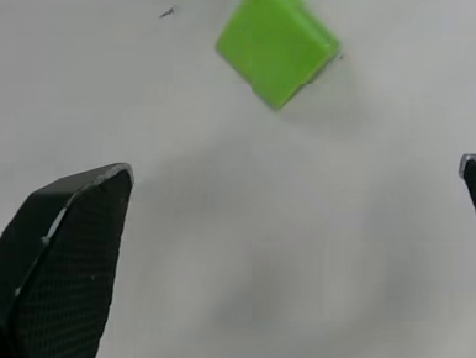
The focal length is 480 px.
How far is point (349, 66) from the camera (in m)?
0.158
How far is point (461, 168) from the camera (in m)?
0.112
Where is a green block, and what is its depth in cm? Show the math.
Pixel: (276, 41)
Edges: (239, 4), (311, 82)
Size in the image = √((311 − 239)² + (82 − 4)²) = 106 px
Real size ≈ 3.2 cm
Distance from the camera = focal length × real size ÷ size in the image = 480 × 3.2 ÷ 106 = 14.5 cm
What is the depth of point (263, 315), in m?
0.139
